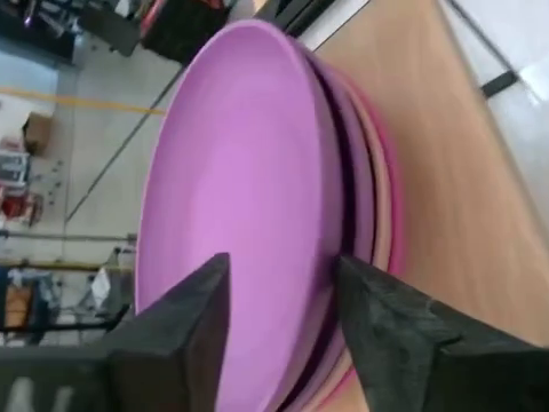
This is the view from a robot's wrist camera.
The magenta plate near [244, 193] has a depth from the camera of 19.6 cm.
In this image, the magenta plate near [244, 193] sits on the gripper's left.
